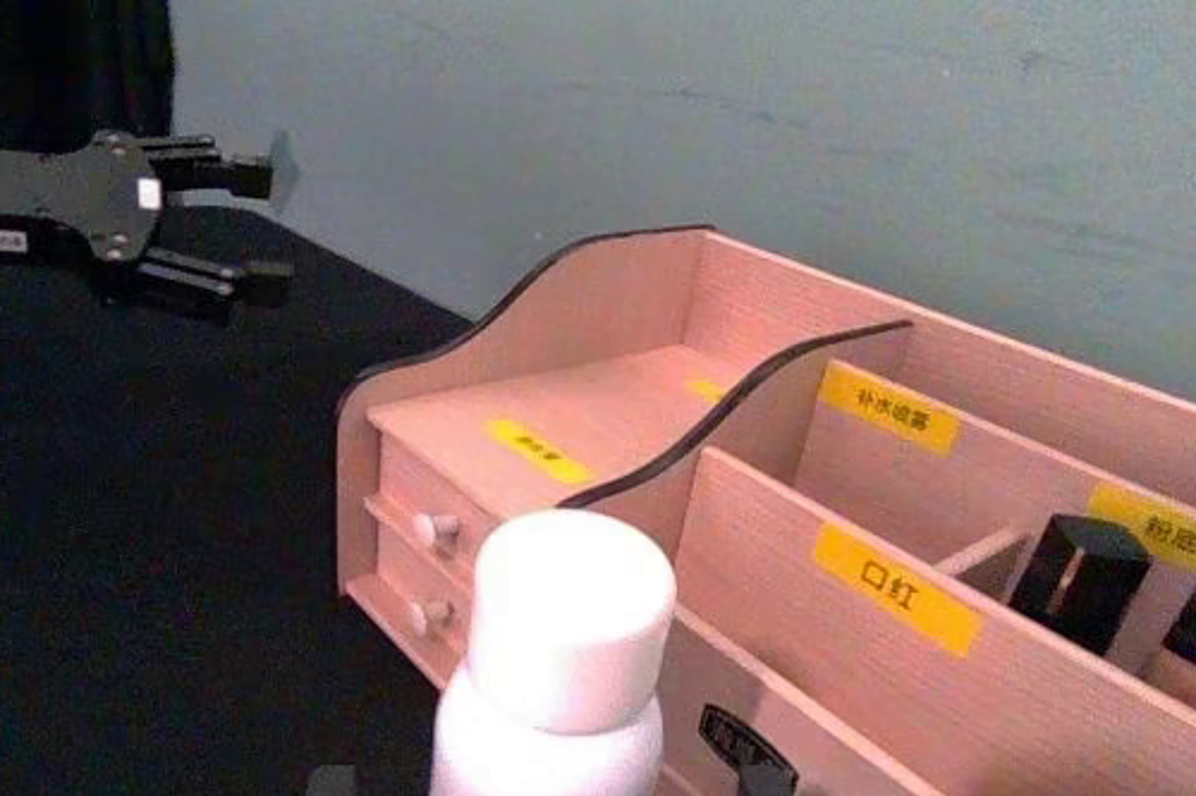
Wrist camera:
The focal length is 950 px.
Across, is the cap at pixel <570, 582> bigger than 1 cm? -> Yes
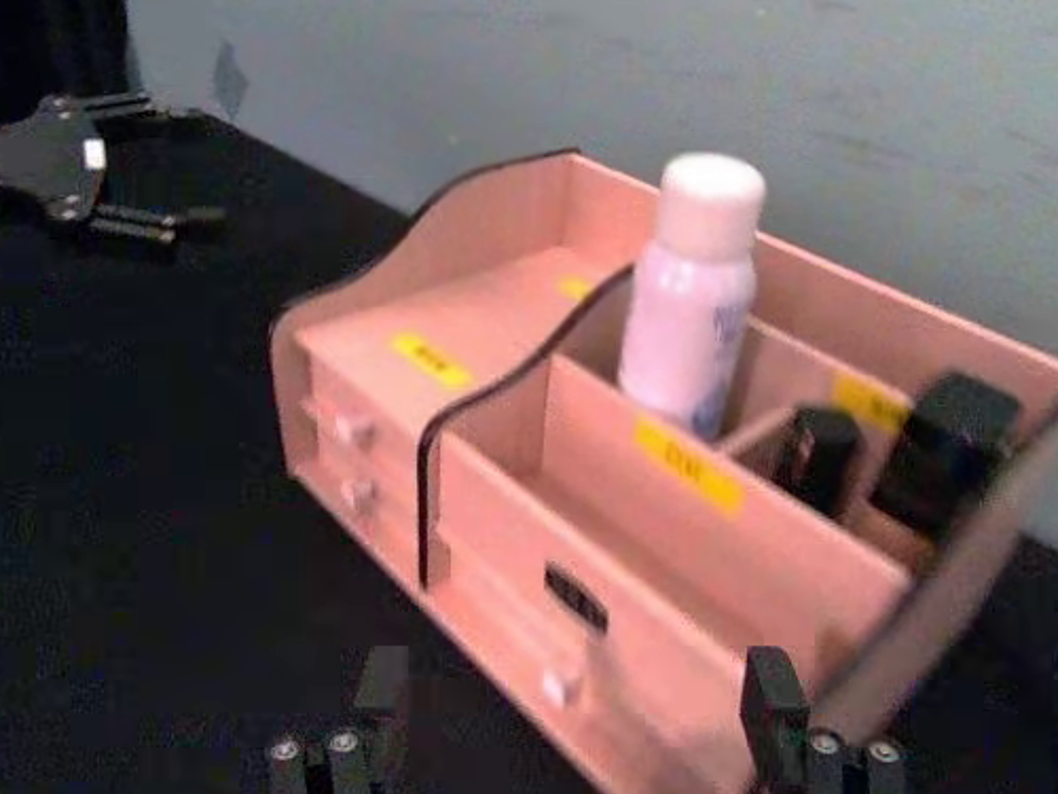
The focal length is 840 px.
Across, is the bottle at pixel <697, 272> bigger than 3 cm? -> Yes
